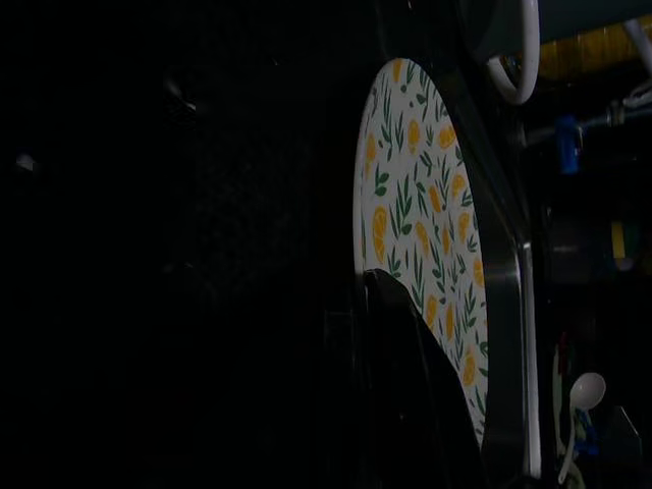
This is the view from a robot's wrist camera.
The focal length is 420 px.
Input: i need the depth for the point at x=413, y=217
Output: roughly 182 mm
Input: i need the depth for the point at x=447, y=265
Output: roughly 221 mm
Input: i need the depth for the point at x=410, y=302
Output: roughly 87 mm
Input: i need the depth for the point at x=194, y=286
Output: roughly 81 mm
Input: i need the depth for the point at x=217, y=291
Output: roughly 84 mm
Input: i need the depth for the point at x=359, y=372
Output: roughly 73 mm
